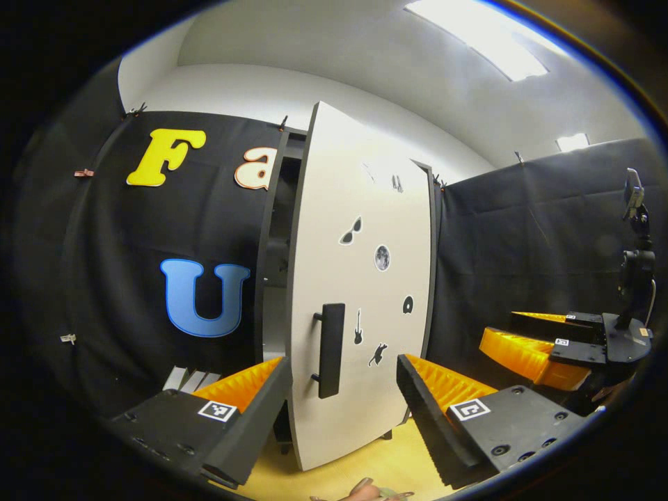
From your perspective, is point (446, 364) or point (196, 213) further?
point (446, 364)

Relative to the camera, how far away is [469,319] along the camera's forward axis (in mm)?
942

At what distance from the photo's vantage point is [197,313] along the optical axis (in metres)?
0.678

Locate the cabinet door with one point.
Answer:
[362, 292]

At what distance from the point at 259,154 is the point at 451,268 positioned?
1.161 meters

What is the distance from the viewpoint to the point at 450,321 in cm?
101.1

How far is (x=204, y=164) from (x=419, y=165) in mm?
789

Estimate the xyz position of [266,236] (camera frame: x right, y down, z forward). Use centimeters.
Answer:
(-12.1, -2.8, 38.3)

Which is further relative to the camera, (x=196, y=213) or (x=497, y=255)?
(x=497, y=255)

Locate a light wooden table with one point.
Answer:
(379, 466)

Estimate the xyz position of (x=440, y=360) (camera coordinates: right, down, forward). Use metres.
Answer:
(0.570, 0.674, 0.960)

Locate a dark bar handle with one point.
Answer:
(330,350)

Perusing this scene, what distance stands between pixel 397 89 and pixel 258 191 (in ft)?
5.125

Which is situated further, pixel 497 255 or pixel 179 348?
pixel 497 255

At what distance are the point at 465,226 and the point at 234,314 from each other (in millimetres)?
1230

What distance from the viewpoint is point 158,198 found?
631 millimetres

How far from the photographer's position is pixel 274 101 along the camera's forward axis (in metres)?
0.898

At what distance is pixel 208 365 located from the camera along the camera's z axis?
0.659 meters

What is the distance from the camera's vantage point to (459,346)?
3.055 feet

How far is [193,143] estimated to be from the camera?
27.40 inches
